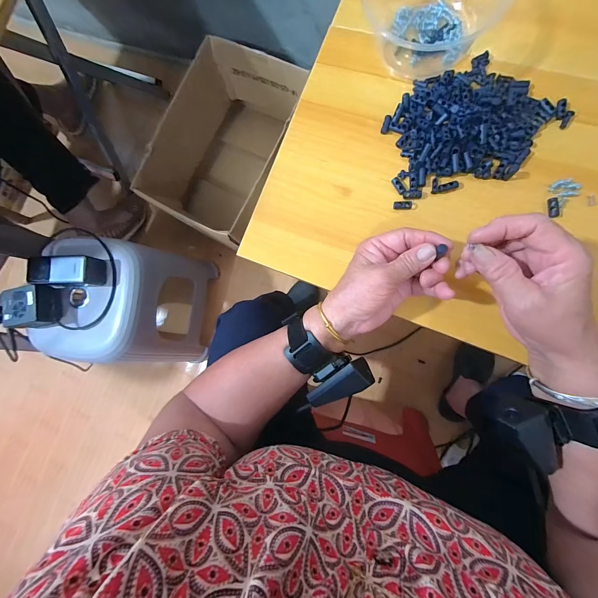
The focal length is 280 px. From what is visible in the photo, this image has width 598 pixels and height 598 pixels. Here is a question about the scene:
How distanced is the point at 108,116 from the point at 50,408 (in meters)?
0.958

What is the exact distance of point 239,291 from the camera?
2.608 ft

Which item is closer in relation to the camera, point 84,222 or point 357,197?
point 357,197

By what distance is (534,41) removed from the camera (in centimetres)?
28.5

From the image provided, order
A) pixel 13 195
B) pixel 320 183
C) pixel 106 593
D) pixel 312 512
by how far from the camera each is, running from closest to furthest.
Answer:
pixel 106 593 → pixel 312 512 → pixel 320 183 → pixel 13 195

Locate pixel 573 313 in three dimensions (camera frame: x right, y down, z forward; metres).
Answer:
(0.183, 0.010, 0.184)

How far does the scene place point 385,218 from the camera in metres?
0.301

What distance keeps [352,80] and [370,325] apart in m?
0.279

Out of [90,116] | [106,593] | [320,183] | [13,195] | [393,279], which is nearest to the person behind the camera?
[106,593]

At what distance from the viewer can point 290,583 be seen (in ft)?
0.515

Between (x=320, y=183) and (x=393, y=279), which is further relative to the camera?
(x=320, y=183)

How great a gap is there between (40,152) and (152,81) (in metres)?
0.374

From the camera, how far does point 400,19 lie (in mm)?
306

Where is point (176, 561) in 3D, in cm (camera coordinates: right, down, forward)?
(-6.3, 13.6, 14.6)

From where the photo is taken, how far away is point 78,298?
0.574 metres

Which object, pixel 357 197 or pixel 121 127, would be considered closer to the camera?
pixel 357 197

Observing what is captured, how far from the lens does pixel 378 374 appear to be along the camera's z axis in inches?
27.96

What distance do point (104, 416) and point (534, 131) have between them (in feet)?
3.738

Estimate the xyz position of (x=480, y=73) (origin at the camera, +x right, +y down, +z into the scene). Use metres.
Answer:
(0.188, -0.233, 0.290)

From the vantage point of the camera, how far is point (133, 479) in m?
0.190

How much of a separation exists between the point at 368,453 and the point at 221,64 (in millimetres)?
912

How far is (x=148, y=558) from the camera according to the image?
14.0 centimetres

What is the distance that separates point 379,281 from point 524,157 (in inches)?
7.97
